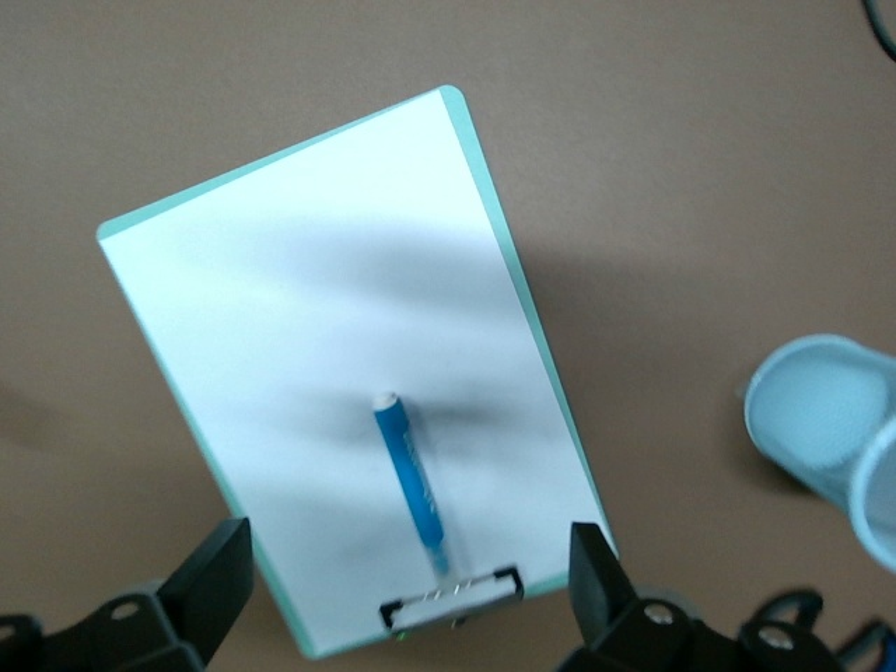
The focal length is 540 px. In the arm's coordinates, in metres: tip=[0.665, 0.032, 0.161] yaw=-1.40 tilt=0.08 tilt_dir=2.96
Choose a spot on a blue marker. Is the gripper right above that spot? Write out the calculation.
Blue marker: pixel (389, 413)
Spot straight below the gripper: (438, 386)
Gap right in the picture ≈ -0.029 m
Gap up in the picture ≈ -0.012 m
Picture right, in the arm's axes = (cos(yaw), sin(yaw)) = (cos(-1.40), sin(-1.40)) = (0.170, -0.985)
Picture up, in the arm's axes = (-sin(yaw), cos(yaw)) = (0.985, 0.170)
Move = gap right · picture right + gap up · picture up = -0.029 · (0.170, -0.985) + (-0.012) · (0.985, 0.170) = (-0.017, 0.027) m
Target = tip + move = (0.665, 0.032) + (-0.017, 0.027) = (0.648, 0.059) m
Distance to move = √((-0.017)² + 0.027²) = 0.032 m
Lined up (within 0.02 m)? 0.032 ≥ 0.02, so no
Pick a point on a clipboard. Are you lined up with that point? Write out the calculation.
Clipboard: pixel (343, 269)
Spot straight below the gripper: (438, 386)
Gap right in the picture ≈ -0.053 m
Gap up in the picture ≈ 0.070 m
Picture right, in the arm's axes = (cos(yaw), sin(yaw)) = (cos(-1.40), sin(-1.40)) = (0.170, -0.985)
Picture up, in the arm's axes = (-sin(yaw), cos(yaw)) = (0.985, 0.170)
Move = gap right · picture right + gap up · picture up = -0.053 · (0.170, -0.985) + 0.070 · (0.985, 0.170) = (0.060, 0.064) m
Target = tip + move = (0.665, 0.032) + (0.060, 0.064) = (0.725, 0.096) m
Distance to move = √(0.060² + 0.064²) = 0.088 m
Lined up (within 0.02 m)? 0.088 ≥ 0.02, so no
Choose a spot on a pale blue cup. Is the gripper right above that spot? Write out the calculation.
Pale blue cup: pixel (819, 405)
Spot straight below the gripper: (438, 386)
Gap right in the picture ≈ 0.222 m
Gap up in the picture ≈ -0.011 m
Picture right, in the arm's axes = (cos(yaw), sin(yaw)) = (cos(-1.40), sin(-1.40)) = (0.170, -0.985)
Picture up, in the arm's axes = (-sin(yaw), cos(yaw)) = (0.985, 0.170)
Move = gap right · picture right + gap up · picture up = 0.222 · (0.170, -0.985) + (-0.011) · (0.985, 0.170) = (0.027, -0.221) m
Target = tip + move = (0.665, 0.032) + (0.027, -0.221) = (0.692, -0.189) m
Distance to move = √(0.027² + (-0.221)²) = 0.223 m
Lined up (within 0.02 m)? 0.223 ≥ 0.02, so no
